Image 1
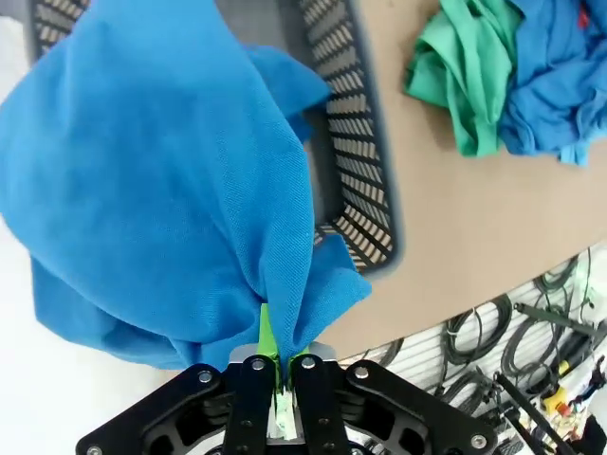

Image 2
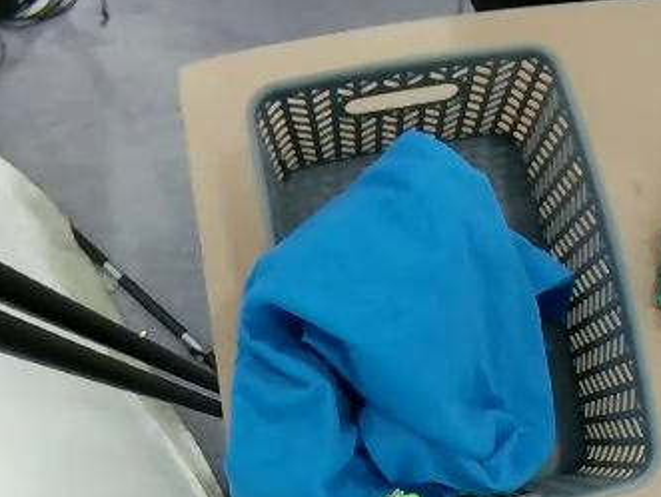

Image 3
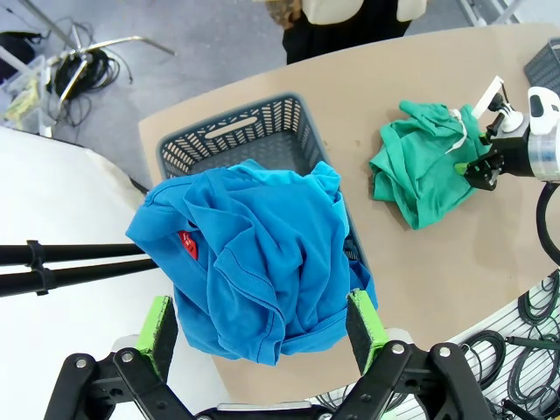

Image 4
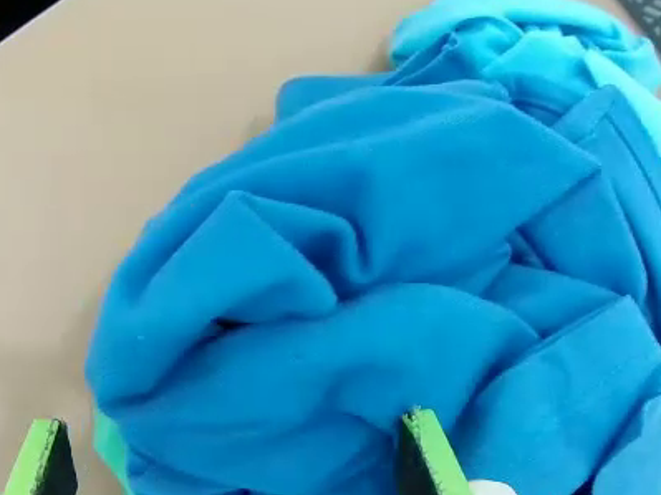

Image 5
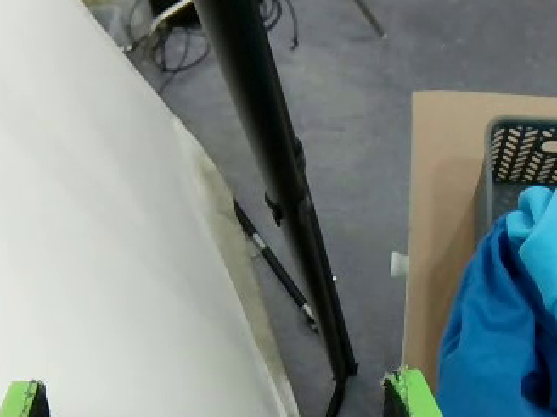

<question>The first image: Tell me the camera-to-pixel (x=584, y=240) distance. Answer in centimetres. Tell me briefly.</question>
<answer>I'd estimate 44.9 cm.</answer>
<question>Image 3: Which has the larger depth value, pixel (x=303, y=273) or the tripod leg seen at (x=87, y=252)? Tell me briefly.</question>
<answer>The tripod leg seen at (x=87, y=252) is farther.</answer>
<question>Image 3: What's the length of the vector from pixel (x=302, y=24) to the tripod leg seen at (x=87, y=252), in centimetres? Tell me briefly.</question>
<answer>Somewhere around 70.9 cm.</answer>
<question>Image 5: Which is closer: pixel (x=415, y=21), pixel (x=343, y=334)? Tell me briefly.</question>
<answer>The closer one is pixel (x=343, y=334).</answer>
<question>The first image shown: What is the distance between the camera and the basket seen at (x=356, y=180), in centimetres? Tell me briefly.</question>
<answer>Somewhere near 29.2 cm.</answer>
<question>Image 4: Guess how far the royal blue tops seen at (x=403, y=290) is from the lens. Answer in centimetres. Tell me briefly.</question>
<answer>The royal blue tops seen at (x=403, y=290) sits about 15.8 cm away.</answer>
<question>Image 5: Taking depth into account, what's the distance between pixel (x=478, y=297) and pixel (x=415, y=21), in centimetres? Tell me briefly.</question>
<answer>Estimated: 155.8 cm.</answer>
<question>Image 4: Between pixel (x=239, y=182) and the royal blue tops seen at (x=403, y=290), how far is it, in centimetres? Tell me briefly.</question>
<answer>My estimate is 5.1 cm.</answer>
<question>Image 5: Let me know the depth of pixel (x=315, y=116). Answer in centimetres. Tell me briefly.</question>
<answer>Maybe 178.3 cm.</answer>
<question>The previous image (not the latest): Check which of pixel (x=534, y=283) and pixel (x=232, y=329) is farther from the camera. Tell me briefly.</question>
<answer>That would be pixel (x=534, y=283).</answer>
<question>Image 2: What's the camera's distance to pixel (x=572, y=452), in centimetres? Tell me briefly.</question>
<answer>That's 52.4 cm.</answer>
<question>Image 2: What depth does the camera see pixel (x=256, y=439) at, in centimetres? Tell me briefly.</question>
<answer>Depth: 38.4 cm.</answer>
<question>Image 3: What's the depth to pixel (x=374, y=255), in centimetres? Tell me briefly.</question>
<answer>Around 52.4 cm.</answer>
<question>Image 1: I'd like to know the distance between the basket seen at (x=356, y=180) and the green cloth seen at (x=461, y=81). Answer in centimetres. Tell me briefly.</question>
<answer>14.2 cm</answer>
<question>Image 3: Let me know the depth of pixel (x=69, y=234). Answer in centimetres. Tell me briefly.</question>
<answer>80.2 cm or so.</answer>
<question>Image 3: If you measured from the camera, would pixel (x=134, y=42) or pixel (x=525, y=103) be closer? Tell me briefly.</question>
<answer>Pretty sure it's pixel (x=525, y=103).</answer>
